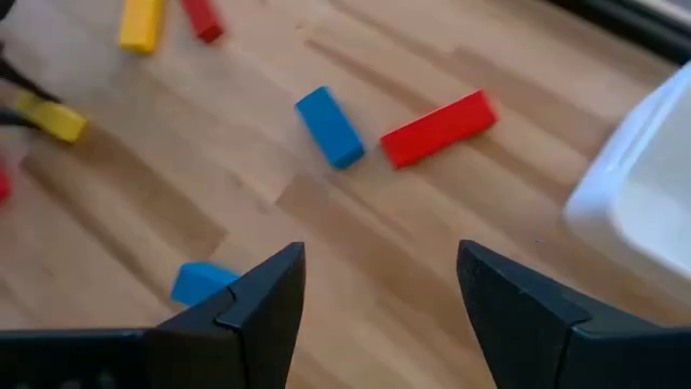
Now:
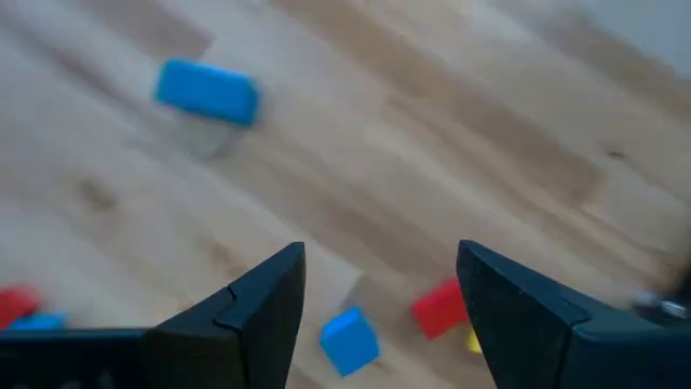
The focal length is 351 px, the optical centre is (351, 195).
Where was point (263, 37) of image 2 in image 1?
[276, 228]
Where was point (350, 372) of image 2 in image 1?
out of view
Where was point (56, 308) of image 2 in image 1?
out of view
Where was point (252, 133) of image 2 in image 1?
hidden
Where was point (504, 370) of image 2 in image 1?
on the gripper
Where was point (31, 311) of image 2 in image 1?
out of view
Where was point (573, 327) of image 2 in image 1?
on the gripper
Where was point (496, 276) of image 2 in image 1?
on the gripper
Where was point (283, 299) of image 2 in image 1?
on the gripper
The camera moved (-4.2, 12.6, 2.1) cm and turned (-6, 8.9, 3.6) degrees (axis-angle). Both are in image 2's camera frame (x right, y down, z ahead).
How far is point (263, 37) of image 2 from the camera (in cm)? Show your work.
In image 1: (276, 228)
Lens distortion: small
With the camera's turn undone = (276, 228) rotated by (6, -8.9, -3.6) degrees = (218, 198)
Shift in y = 198 - 37 = 161 px
Pixels from centre = 198 - 195 = 3 px
Depth = (focal length * move down - pixels from centre * move ahead) / shift = (351 * 12.6 - 3 * 2.1) / 161 = (4422.6 - 6.3) / 161 = 4416.3 / 161 = 27.4 cm
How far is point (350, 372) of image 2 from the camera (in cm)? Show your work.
In image 1: out of view, so can't triangulate
Estimated depth ~ 23.3 cm
